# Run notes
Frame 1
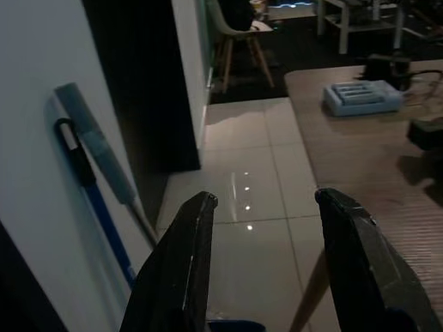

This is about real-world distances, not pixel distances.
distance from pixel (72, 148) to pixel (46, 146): 1.8in.
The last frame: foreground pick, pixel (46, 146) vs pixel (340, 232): Pixel (340, 232).
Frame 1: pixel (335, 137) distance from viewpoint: 15.6in.
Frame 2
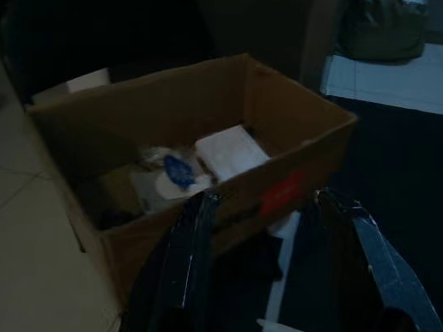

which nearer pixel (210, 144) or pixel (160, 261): Pixel (160, 261).
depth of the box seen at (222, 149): 26.9in.
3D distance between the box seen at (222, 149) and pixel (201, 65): 7.0in.
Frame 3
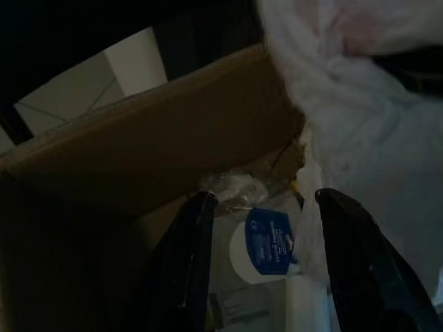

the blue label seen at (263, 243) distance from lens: 13.9in.
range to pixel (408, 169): 5.4in.
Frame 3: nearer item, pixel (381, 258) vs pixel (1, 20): Pixel (381, 258).
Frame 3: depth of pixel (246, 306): 13.4in.
